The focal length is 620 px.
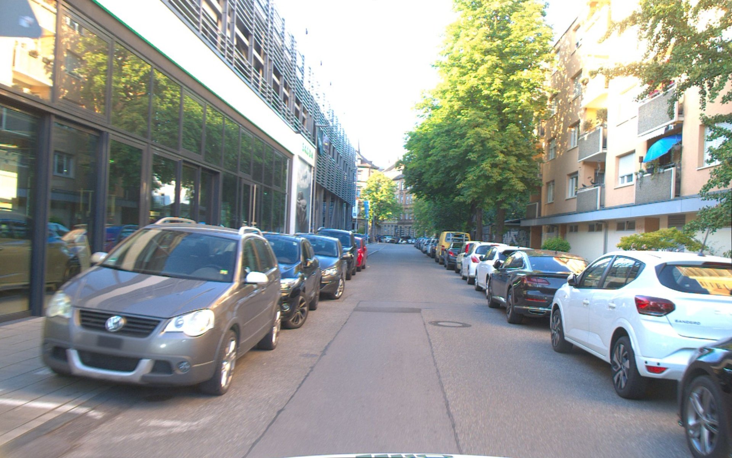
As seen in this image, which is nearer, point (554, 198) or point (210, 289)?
point (210, 289)

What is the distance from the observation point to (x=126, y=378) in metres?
5.06

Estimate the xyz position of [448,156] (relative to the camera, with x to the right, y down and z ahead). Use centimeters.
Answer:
(427, -364, 3408)

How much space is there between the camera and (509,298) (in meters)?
12.4

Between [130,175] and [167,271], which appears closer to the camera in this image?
[167,271]

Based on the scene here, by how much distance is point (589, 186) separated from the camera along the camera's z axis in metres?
33.4

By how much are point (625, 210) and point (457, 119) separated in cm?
1176

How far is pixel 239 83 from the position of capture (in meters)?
18.6

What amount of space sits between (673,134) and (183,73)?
1863 centimetres

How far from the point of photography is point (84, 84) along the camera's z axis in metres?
38.3

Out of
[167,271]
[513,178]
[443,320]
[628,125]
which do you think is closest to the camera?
[167,271]

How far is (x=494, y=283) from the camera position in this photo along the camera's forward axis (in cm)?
1473

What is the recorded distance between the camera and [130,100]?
3764 cm

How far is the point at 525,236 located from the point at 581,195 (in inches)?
665

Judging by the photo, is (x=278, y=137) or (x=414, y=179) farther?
(x=414, y=179)

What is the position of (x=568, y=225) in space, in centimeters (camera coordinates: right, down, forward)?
(1164, 1, 3649)

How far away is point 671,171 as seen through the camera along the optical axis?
21817 mm

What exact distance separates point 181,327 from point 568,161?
34.4m

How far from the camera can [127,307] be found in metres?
5.22

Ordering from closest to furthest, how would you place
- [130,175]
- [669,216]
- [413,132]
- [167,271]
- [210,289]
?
[210,289]
[167,271]
[669,216]
[130,175]
[413,132]

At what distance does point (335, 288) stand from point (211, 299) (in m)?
9.45

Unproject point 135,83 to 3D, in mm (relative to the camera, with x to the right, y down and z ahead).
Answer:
(-12979, -7425, 33751)

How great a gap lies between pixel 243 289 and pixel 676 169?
2313 cm
